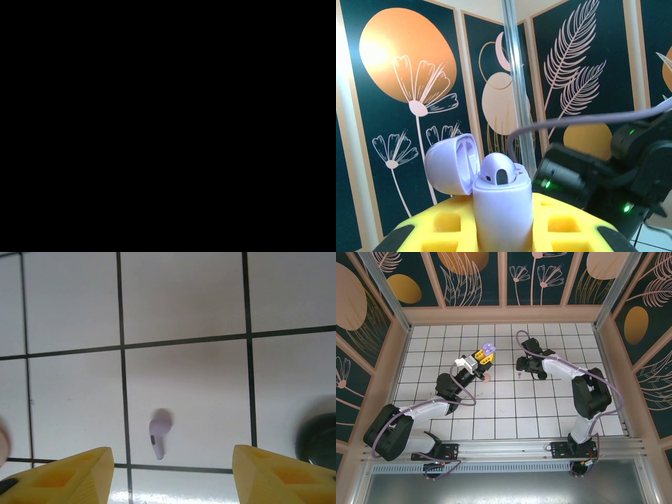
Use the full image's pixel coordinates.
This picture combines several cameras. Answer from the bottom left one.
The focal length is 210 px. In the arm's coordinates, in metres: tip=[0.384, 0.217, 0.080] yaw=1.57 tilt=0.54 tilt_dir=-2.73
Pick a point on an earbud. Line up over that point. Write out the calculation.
Earbud: at (159, 437)
Going straight down, the gripper lands at: (193, 426)
Error right in the picture ≈ -0.026 m
Error up in the picture ≈ -0.008 m
Picture right, in the arm's axes = (cos(yaw), sin(yaw)) = (cos(1.57), sin(1.57)) = (0.001, 1.000)
Picture up, in the arm's axes = (-sin(yaw), cos(yaw)) = (-1.000, 0.001)
Move = error right × picture right + error up × picture up = -0.026 × (0.001, 1.000) + (-0.008) × (-1.000, 0.001) = (0.008, -0.026) m
Target = tip + move = (0.384, 0.217) + (0.008, -0.026) = (0.392, 0.191) m
Length of the move = √(0.008² + (-0.026)²) = 0.027 m
Lined up before the move (within 0.02 m)? 0.027 ≥ 0.02, so no
